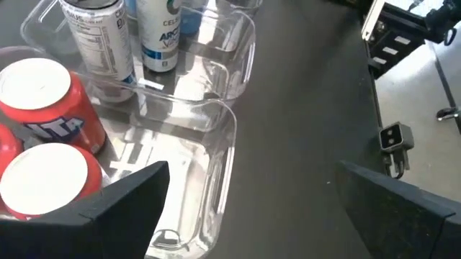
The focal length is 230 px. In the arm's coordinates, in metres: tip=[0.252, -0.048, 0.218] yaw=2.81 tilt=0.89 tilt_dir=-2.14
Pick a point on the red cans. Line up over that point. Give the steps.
Red cans: at (39, 85)
Where the gripper would land: (193, 228)
Error right in the picture: about -0.155 m
Error up in the picture: about 0.094 m
Picture right, in the arm's axes = (cos(yaw), sin(yaw)) = (cos(2.81), sin(2.81)) = (-0.946, 0.326)
Picture up, in the arm's axes = (-sin(yaw), cos(yaw)) = (-0.326, -0.946)
Move = error right * picture right + error up * picture up = -0.155 * (-0.946, 0.326) + 0.094 * (-0.326, -0.946) = (0.116, -0.139) m
New position = tip + move = (0.252, -0.048) + (0.116, -0.139) = (0.368, -0.187) m
Length of the move = sqrt(0.116^2 + (-0.139)^2) = 0.181 m
Already lined up (within 0.02 m)? 0.181 >= 0.02, so no
